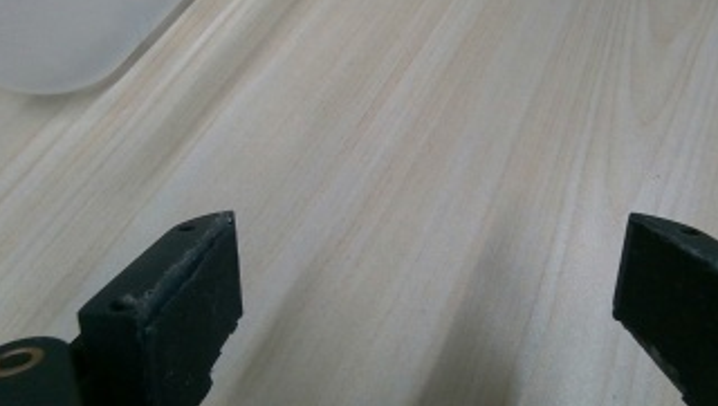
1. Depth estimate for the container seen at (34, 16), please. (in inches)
Roughly 6.1 inches.
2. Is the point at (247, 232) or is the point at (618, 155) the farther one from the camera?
The point at (618, 155).
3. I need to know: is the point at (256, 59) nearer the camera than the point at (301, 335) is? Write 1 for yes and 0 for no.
0
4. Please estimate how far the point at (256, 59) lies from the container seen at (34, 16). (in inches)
Somewhere around 2.7 inches.
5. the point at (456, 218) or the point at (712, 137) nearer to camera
The point at (456, 218) is the nearer one.
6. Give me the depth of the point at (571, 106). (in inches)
6.5 inches or so.
